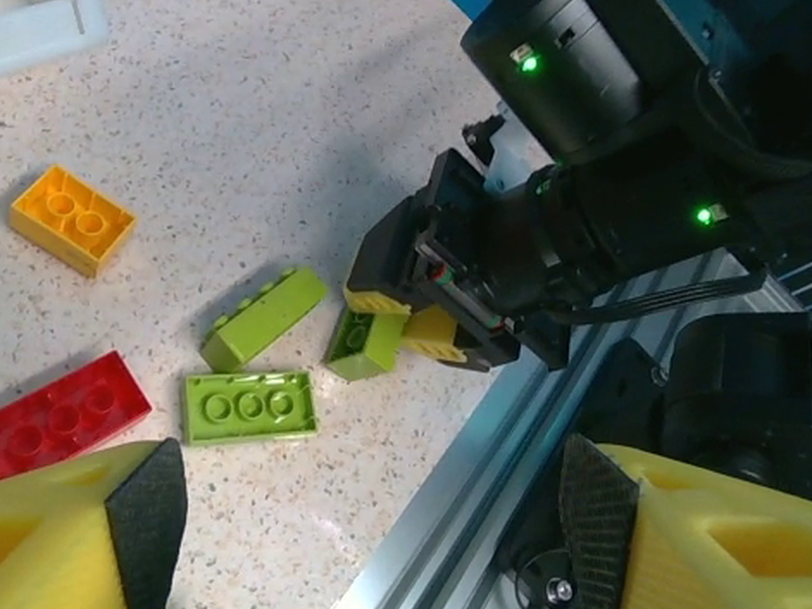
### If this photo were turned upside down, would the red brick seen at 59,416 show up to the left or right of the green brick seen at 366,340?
right

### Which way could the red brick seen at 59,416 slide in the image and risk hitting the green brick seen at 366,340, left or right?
right

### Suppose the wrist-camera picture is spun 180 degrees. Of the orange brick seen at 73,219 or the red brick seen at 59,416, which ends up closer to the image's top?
the red brick

